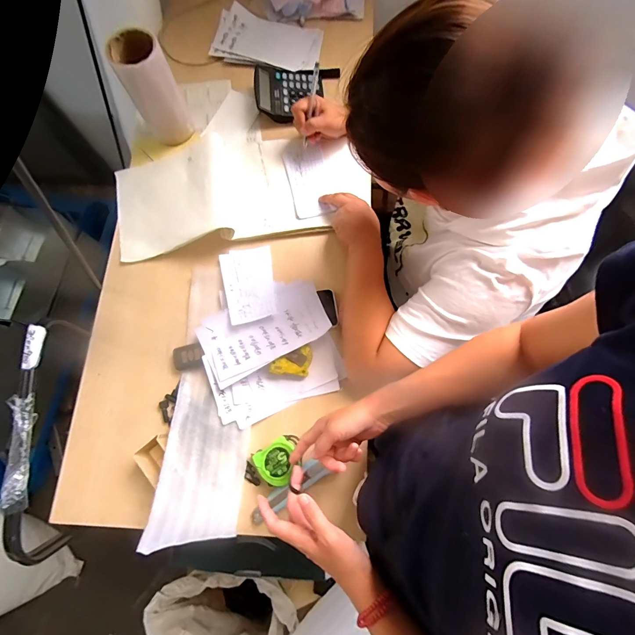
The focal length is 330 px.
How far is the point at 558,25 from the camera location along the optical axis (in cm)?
94.6

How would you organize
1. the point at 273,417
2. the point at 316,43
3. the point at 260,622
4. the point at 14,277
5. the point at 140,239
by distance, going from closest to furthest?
the point at 273,417 < the point at 140,239 < the point at 316,43 < the point at 260,622 < the point at 14,277

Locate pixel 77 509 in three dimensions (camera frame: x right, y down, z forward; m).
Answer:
(-0.377, 0.301, 0.514)

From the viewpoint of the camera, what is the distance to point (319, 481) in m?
0.520

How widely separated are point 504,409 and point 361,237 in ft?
1.377

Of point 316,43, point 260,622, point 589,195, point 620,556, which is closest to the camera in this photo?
point 620,556

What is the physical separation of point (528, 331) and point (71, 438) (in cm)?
68.2

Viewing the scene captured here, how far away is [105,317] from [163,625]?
2.491 feet

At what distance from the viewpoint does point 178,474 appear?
49.0 cm

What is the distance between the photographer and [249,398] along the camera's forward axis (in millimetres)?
554

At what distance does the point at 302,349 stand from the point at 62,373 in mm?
1217

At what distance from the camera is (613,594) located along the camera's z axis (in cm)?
13.5

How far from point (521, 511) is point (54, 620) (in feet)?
5.127

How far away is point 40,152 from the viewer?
1286 millimetres

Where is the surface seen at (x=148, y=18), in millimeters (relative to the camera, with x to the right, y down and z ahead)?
(-370, -655, 717)

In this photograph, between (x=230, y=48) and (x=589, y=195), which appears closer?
(x=589, y=195)

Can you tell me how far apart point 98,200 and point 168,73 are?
3.763ft

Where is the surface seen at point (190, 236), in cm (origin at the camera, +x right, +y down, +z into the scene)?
(-22.9, -14.6, 59.2)

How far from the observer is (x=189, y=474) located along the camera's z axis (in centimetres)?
49.3

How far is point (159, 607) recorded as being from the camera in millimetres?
790

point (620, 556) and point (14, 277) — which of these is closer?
point (620, 556)

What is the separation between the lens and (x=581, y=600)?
5.66 inches

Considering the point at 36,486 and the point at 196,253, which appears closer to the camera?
the point at 196,253
